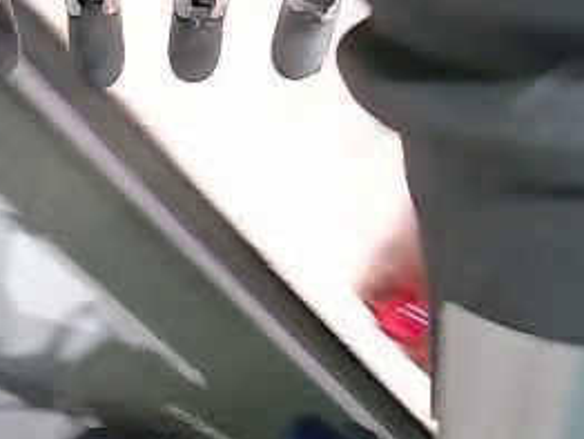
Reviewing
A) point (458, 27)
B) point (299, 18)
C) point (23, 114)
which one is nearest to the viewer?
point (458, 27)

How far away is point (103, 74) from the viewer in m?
0.168

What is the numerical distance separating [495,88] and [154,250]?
2.536 feet

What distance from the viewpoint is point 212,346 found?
0.875m

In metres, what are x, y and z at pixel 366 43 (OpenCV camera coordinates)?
(0.007, -0.017, 0.073)

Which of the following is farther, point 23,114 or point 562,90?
point 23,114

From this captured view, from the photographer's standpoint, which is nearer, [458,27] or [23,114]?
[458,27]

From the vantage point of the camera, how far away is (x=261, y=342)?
93.4cm

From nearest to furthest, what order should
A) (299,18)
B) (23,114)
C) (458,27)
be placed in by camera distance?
(458,27) → (299,18) → (23,114)

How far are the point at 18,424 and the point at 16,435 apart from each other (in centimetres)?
1.2

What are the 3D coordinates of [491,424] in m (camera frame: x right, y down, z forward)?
(0.024, 0.026, 0.092)

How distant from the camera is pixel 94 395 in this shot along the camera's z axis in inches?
29.89

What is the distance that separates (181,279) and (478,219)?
2.573ft

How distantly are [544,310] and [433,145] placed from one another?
2.1 cm

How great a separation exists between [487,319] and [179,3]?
0.368ft

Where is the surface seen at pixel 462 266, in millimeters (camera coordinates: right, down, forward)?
(18, 5, 81)

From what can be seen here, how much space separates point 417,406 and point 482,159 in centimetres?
36.5

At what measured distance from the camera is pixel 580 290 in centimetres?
7.6

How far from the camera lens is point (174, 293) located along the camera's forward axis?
0.834m

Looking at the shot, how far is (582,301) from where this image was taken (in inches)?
3.01

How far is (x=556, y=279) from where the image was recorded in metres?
0.076

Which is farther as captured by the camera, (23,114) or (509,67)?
(23,114)

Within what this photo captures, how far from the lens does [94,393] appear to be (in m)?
0.759
